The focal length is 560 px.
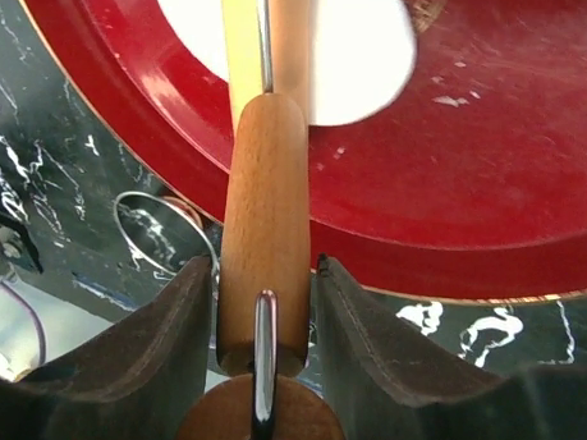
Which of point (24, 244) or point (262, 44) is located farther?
point (24, 244)

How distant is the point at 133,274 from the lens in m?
0.453

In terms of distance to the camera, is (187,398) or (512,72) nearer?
(187,398)

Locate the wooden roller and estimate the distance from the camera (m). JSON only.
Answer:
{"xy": [266, 191], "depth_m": 0.145}

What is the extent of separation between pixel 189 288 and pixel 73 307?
50.9 centimetres

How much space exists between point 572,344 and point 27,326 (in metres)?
0.649

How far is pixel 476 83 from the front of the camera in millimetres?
201

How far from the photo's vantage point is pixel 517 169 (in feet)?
0.721

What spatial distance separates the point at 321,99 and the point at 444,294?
10.7cm

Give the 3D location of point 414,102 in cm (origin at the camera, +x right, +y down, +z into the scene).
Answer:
(4.7, -4.6, 21.8)

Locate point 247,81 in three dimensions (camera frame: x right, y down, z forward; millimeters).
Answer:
(-16, -49, 194)

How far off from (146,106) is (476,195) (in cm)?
16.9

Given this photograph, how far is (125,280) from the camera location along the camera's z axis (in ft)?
1.543

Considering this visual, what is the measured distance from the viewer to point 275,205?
0.143 meters

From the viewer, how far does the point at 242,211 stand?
0.143m

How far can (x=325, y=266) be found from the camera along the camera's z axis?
0.451ft

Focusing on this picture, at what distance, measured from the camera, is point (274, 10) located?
17.9 centimetres

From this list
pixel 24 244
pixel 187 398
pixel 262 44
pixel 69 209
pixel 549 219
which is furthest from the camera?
pixel 24 244
